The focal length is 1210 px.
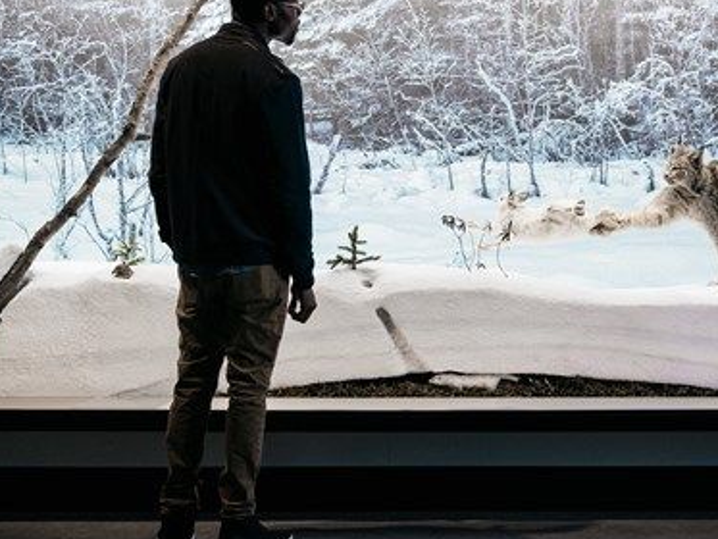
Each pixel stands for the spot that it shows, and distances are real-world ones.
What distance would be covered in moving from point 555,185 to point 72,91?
172 cm

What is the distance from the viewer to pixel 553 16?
4.24 metres

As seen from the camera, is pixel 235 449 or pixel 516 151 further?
pixel 516 151

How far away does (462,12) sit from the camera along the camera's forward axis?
423cm

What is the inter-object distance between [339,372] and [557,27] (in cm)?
142

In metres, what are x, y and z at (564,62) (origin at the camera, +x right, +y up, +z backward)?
(0.72, 0.73, -4.25)

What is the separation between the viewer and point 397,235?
4.23m

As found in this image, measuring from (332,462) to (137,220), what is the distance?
1.07m

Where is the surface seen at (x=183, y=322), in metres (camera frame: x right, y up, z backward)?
(-0.49, -0.15, -3.40)

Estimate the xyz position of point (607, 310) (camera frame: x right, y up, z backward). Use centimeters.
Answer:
(86, -14, -427)

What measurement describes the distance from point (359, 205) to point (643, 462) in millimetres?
1293

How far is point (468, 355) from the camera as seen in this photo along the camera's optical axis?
4.22 meters

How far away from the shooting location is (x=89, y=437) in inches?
160

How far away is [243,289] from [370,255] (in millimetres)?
1000

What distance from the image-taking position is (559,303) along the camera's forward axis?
14.0 ft

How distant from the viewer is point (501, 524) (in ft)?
12.7

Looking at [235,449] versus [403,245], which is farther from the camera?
[403,245]

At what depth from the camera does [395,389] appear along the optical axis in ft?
13.8

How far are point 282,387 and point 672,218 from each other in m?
1.49

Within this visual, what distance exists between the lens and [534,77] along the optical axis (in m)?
4.25
